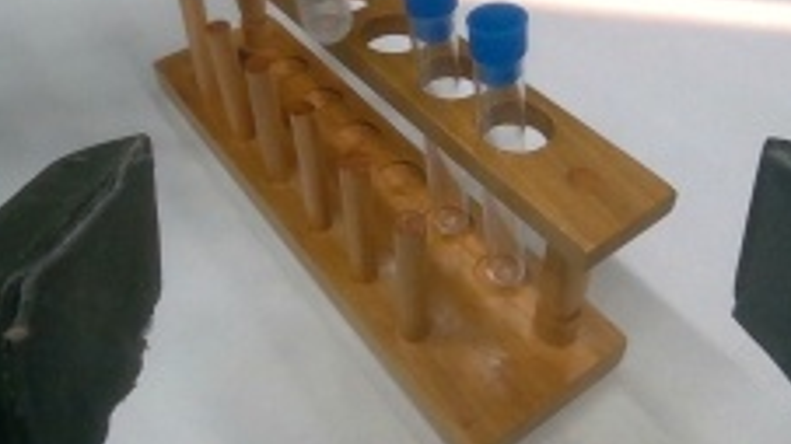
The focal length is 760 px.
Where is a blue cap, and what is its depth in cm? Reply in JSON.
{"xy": [502, 19], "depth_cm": 20.2}
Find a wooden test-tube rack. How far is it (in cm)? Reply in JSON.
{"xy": [491, 351], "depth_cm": 24.9}
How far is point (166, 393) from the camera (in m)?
0.259
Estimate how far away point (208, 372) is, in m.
0.264
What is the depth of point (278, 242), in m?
0.305
